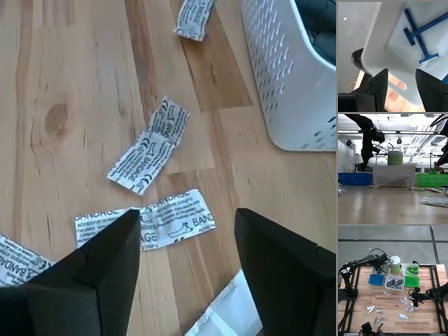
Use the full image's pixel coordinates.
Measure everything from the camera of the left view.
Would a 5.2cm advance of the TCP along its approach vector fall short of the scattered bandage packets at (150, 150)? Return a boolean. True
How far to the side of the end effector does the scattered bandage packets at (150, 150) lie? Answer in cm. 2.0 left
